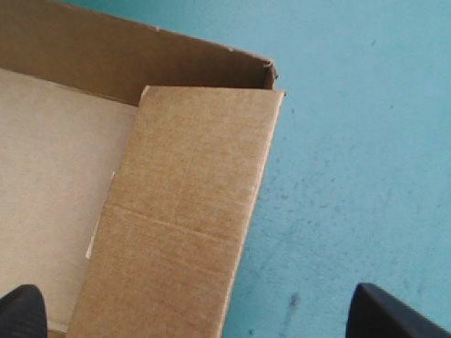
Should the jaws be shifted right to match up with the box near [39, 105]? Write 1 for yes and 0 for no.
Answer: 0
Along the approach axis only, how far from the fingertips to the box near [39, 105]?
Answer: 25.4 centimetres
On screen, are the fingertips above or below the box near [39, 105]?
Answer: below
